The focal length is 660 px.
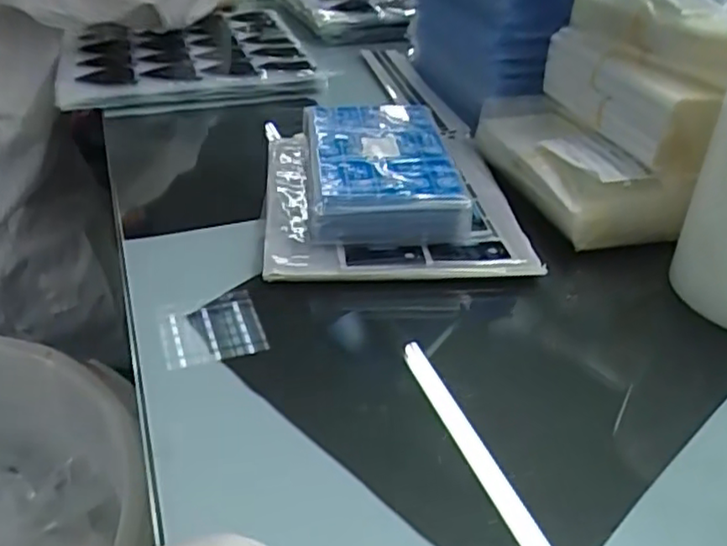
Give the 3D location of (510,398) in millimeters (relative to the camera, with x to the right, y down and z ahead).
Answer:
(355, 302, 1601)

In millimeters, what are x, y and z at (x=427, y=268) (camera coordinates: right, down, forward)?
(47, -3, 484)

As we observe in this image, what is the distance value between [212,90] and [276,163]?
21.2 centimetres

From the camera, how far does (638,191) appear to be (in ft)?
1.661

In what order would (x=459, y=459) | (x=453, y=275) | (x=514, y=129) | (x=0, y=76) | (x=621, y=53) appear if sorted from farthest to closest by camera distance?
(x=459, y=459)
(x=0, y=76)
(x=514, y=129)
(x=621, y=53)
(x=453, y=275)

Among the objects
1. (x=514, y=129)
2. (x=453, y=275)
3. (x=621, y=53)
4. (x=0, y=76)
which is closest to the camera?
(x=453, y=275)

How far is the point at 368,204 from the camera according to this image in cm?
48.7

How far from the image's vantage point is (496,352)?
1.621 metres

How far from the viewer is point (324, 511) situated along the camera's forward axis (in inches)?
14.50

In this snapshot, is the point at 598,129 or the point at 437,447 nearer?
the point at 598,129

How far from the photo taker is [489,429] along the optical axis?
1.623 meters

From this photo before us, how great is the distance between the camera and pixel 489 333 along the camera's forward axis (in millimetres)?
1619

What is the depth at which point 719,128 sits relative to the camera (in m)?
0.446

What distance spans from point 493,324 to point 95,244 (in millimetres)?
995

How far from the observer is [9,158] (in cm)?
85.9

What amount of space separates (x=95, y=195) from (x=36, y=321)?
0.189 m

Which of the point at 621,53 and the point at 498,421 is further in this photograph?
the point at 498,421

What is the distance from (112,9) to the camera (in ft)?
2.652

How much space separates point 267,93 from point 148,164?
0.214m

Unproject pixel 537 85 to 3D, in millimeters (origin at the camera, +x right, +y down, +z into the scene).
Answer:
(172, -185, 657)

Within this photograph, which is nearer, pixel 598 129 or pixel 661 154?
pixel 661 154

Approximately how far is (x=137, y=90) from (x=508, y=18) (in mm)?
420

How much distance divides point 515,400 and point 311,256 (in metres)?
1.211
